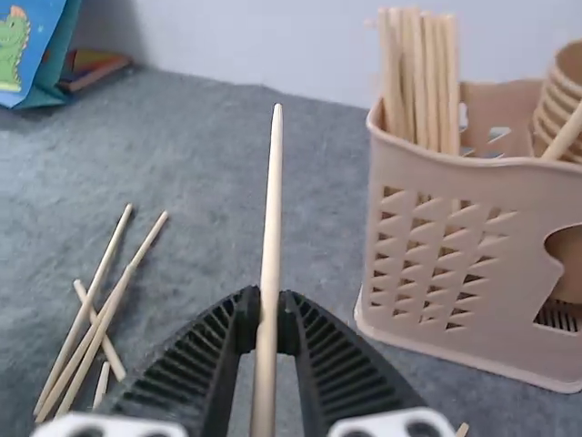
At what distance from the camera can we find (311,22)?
472 mm

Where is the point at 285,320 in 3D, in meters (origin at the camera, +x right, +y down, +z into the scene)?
(-0.004, 0.029, 0.118)

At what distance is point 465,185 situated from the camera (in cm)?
17.3

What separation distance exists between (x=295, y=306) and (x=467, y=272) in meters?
0.127

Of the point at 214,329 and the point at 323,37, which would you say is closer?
the point at 214,329

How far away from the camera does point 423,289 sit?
9.20 inches

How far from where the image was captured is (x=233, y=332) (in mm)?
107

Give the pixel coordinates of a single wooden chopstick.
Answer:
(269, 209)

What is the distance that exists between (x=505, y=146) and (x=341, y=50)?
0.306 metres

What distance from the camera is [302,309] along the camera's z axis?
4.62 inches

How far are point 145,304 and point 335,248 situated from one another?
15.3cm

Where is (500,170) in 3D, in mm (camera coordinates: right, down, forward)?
(79, -19, 162)

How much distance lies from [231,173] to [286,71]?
184mm

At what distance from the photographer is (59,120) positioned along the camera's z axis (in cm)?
51.8

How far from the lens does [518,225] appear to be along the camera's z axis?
0.581 feet

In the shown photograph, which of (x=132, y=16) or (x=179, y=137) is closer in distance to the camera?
(x=179, y=137)

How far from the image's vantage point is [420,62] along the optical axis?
7.67 inches

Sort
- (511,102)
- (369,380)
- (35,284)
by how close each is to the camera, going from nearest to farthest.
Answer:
(369,380) < (511,102) < (35,284)
